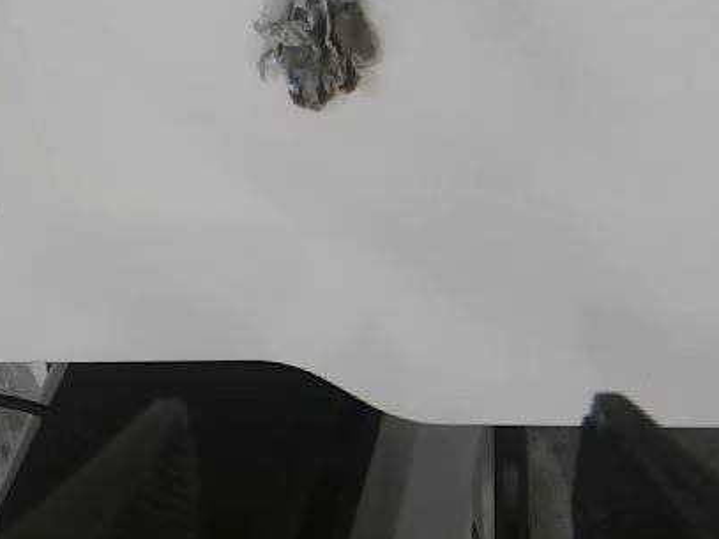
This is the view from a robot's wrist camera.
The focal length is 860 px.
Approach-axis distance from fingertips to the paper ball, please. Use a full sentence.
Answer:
In the gripper's forward direction, the gap from the tips to the paper ball measures 5.9 inches.
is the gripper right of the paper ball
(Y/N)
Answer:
Y
